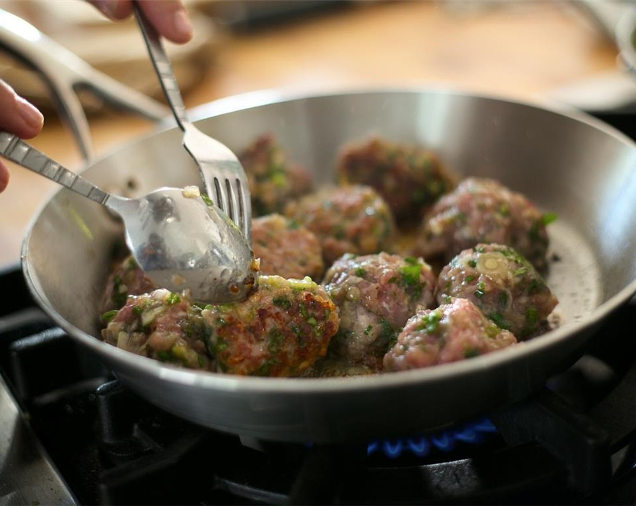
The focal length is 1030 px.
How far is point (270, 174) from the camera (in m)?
0.501
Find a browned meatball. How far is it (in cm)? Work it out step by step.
Pixel: (483, 222)
Edges: (422, 222), (552, 219)
Size in pixels = √((552 − 422)² + (222 − 219)²) = 130 px
Real size ≈ 5.7 cm
Distance = focal length × real size / size in pixels = 1030 × 5.7 / 130 = 45.2 cm
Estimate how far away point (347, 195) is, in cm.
48.1
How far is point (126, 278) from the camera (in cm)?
42.4
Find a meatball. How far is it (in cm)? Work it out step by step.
Pixel: (272, 328)
Edges: (208, 348), (337, 310)
Size in pixels = √((337 − 208)² + (348 − 310)²) = 134 px
Real size ≈ 4.8 cm
Distance = focal length × real size / size in pixels = 1030 × 4.8 / 134 = 36.9 cm
